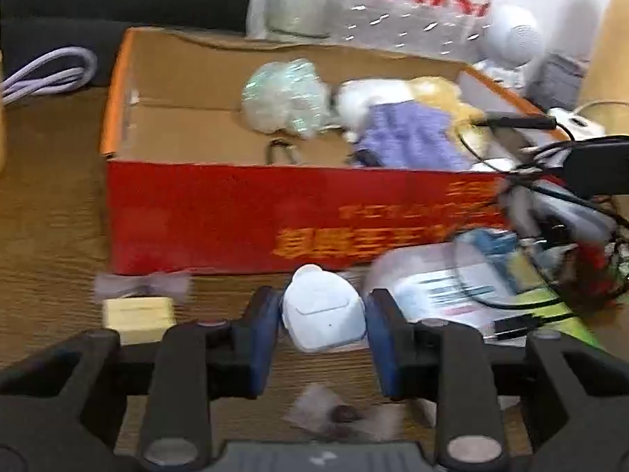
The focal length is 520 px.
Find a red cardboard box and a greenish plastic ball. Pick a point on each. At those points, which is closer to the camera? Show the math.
Red cardboard box: pixel (204, 208), depth ≈ 24.3 cm
Greenish plastic ball: pixel (283, 100), depth ≈ 40.0 cm
Compare the depths: 24.3 < 40.0
Answer: red cardboard box
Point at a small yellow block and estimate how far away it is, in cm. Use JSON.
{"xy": [138, 315], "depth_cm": 21.9}
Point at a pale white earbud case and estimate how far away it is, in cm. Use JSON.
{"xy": [325, 322], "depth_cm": 14.8}
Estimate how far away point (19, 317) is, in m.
0.211
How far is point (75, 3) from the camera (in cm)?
42.2
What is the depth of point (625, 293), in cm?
32.6
